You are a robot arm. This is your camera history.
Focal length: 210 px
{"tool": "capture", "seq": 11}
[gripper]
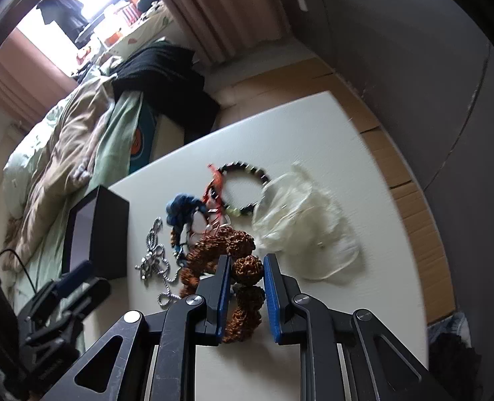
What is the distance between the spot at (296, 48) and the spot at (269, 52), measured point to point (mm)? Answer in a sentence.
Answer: That's roughly 194 mm.
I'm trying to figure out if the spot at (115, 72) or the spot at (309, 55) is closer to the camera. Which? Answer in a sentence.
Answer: The spot at (115, 72) is closest.
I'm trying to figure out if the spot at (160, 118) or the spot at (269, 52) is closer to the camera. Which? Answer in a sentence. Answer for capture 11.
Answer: That's the spot at (160, 118).
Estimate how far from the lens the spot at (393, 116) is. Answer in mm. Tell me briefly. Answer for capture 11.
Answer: Somewhere near 537 mm.
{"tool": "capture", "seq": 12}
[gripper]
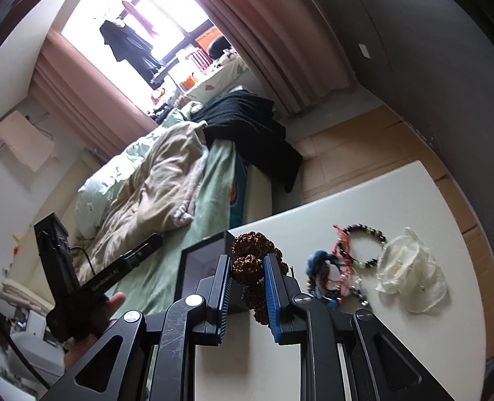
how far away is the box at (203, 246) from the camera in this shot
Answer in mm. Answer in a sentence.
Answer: The depth is 342 mm.
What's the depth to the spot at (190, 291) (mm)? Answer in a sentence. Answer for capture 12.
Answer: The depth is 312 mm.
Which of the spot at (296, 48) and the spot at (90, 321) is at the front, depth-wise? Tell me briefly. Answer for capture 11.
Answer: the spot at (90, 321)
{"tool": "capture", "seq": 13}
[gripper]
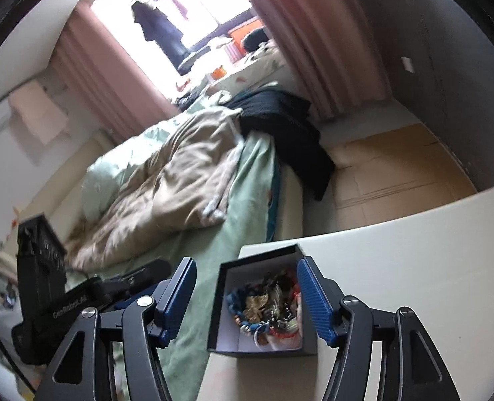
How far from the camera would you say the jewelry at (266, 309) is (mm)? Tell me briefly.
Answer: Around 203 mm.
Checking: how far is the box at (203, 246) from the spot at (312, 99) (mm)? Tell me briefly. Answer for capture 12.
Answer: ~1484 mm
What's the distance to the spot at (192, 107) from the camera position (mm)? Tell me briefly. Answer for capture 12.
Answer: 1395 mm, roughly.
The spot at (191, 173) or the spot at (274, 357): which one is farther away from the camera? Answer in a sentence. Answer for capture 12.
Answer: The spot at (191, 173) is further.
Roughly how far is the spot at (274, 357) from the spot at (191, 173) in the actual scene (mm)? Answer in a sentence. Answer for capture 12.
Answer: They're about 581 mm apart.
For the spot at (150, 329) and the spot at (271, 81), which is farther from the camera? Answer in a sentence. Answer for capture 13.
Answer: That would be the spot at (271, 81).
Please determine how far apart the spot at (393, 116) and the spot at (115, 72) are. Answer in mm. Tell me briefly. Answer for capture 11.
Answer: Looks like 1376 mm.
